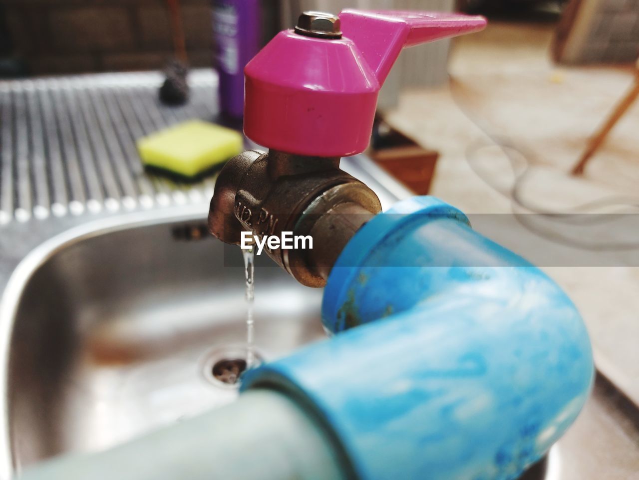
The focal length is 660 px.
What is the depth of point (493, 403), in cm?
24.6
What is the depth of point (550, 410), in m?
0.258
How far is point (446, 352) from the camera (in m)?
0.249
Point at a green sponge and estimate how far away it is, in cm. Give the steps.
Location: (189, 147)
Edge pixels: (140, 152), (242, 142)
Apparent size = √((242 − 140)² + (152 − 142)²) = 102 px
True size ≈ 9.0 cm
Depth = focal length × true size ÷ apparent size = 660 × 9.0 ÷ 102 = 58.2 cm
